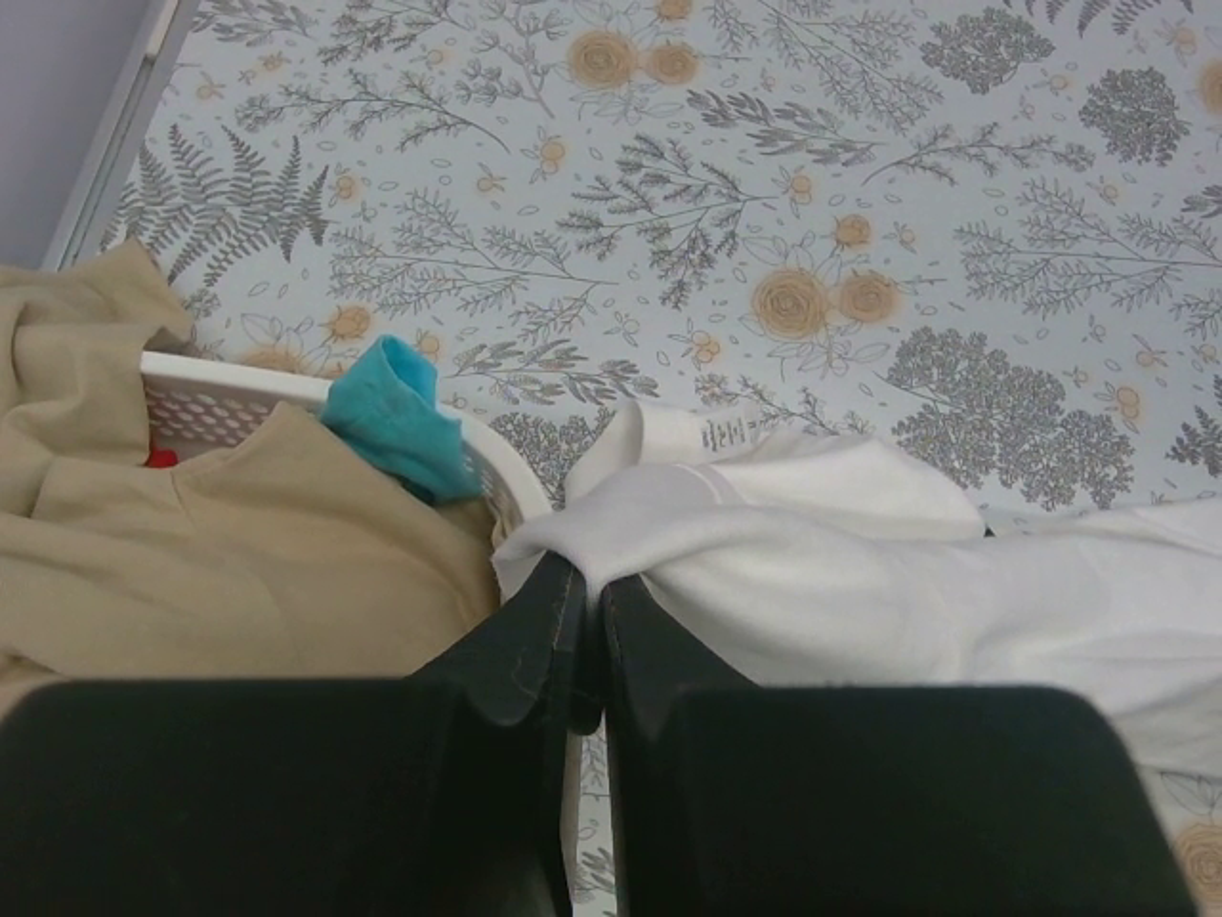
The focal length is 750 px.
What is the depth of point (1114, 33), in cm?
42.7
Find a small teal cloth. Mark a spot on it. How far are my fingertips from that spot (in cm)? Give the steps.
Where the fingertips would meet: at (589, 556), depth ≈ 14.9 cm
Small teal cloth: at (398, 417), depth ≈ 28.0 cm
Ahead = object depth - fingertip depth = 28.0 - 14.9 = 13.1 cm
Right of the fingertips ≈ -7.2 cm
Down from the fingertips ≈ -3.6 cm
Total distance = sqrt(ahead^2 + right^2 + down^2) = sqrt(13.1^2 + (-7.2)^2 + (-3.6)^2) = 15.4 cm
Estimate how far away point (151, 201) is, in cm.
41.4
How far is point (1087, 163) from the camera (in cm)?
41.0
